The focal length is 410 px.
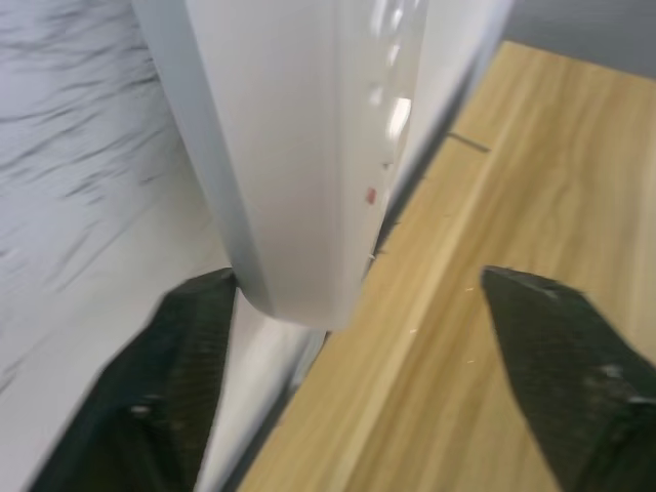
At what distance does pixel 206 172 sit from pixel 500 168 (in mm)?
351

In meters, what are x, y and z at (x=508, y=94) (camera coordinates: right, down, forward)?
(0.198, -0.163, 0.437)

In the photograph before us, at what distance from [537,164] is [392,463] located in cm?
29.1

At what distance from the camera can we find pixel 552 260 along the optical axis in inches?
12.15

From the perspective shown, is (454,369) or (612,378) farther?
(454,369)

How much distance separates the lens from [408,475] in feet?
0.74

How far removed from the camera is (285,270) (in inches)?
3.31

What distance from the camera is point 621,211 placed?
0.34 meters

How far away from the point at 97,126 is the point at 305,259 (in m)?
0.05

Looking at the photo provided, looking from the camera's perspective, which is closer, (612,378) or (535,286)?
(612,378)

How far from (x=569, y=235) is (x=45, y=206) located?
0.35 m

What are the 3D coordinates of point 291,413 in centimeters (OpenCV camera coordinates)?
(-2.1, 10.3, 24.8)

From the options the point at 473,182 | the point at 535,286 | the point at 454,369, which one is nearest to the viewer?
the point at 535,286

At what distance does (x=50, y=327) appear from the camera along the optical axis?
8.4 cm

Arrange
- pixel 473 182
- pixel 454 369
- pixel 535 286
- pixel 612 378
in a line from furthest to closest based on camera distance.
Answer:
pixel 473 182 > pixel 454 369 > pixel 535 286 > pixel 612 378

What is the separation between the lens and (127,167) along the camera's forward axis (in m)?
0.08

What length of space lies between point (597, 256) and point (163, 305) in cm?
33.7

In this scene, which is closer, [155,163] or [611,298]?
[155,163]

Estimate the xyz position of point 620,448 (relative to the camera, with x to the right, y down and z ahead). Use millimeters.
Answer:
(44, 31, 60)

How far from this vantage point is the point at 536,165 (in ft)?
1.22

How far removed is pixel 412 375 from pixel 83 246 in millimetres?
221

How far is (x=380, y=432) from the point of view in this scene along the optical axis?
0.24 meters

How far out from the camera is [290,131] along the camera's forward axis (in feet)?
0.20
